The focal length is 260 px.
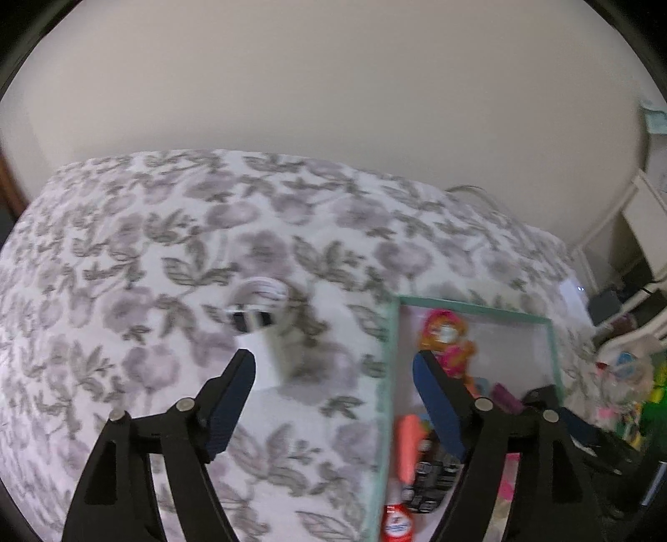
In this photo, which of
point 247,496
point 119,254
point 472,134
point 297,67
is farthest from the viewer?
point 472,134

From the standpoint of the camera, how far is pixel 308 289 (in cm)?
25.1

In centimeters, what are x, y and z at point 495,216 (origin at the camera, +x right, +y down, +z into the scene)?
(27.8, -12.2, 36.4)

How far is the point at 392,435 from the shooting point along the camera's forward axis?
0.189 metres

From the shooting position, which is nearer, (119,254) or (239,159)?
(119,254)

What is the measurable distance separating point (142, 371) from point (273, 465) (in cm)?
14.9

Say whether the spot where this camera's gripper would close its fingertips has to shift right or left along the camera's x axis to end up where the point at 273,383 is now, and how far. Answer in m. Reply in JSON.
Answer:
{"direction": "left", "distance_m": 0.042}

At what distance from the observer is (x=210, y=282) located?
0.240 meters

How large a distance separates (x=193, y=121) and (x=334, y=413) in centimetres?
49.0

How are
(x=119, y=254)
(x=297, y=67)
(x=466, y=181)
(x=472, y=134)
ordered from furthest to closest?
(x=466, y=181) → (x=472, y=134) → (x=297, y=67) → (x=119, y=254)

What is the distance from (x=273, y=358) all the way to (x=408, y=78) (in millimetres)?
381

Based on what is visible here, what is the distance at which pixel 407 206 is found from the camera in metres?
0.333

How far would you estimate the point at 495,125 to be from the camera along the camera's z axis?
280mm

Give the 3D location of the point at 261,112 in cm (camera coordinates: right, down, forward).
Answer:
(-11.3, -27.7, 32.6)

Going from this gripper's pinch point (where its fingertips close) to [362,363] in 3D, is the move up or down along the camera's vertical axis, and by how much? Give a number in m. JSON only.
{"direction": "down", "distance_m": 0.034}

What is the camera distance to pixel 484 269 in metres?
0.299

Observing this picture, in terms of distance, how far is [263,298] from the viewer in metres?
0.240

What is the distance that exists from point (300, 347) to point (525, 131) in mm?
458

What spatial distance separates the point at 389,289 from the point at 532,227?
0.368 m

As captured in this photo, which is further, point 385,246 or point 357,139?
point 357,139

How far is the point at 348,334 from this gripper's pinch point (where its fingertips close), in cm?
10.5

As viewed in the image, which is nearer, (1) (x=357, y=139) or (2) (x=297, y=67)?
(2) (x=297, y=67)

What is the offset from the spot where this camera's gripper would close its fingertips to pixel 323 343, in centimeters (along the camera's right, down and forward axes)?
(-0.8, 1.6, 9.6)

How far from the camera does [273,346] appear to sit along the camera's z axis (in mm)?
180

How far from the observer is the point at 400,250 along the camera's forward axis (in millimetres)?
290

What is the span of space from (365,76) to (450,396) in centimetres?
38.2

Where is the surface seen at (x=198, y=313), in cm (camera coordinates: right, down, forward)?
(-13.0, 2.5, 22.2)
